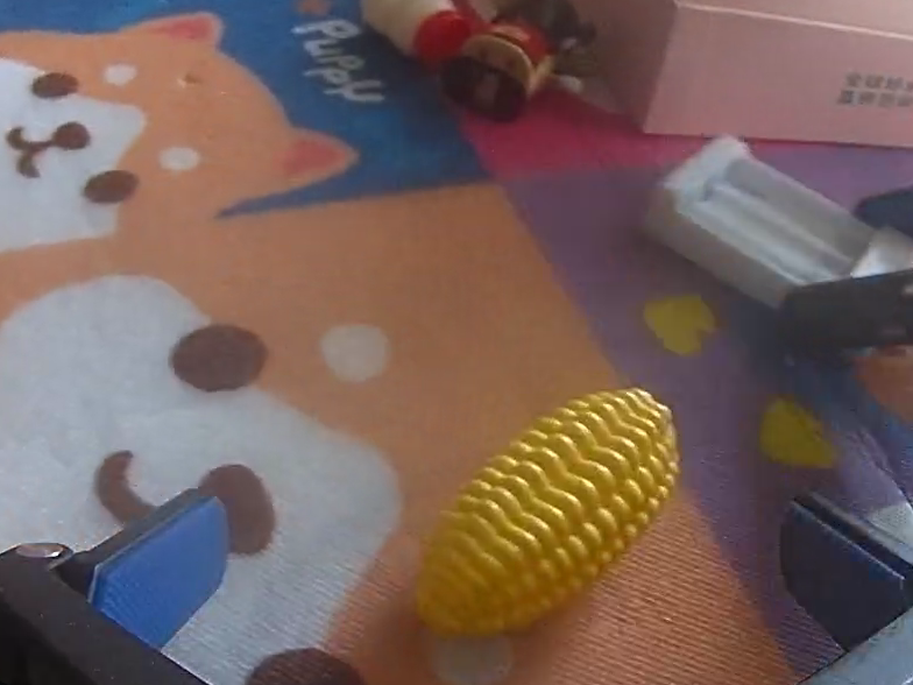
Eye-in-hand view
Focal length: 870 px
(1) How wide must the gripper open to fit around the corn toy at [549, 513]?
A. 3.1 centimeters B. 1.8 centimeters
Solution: A.
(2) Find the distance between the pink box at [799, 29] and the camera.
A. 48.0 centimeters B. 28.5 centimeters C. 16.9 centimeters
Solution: B.
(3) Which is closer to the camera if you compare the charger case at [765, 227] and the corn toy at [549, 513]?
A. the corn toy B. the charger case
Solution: A.
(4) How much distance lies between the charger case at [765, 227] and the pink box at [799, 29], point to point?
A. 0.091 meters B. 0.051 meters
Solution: A.
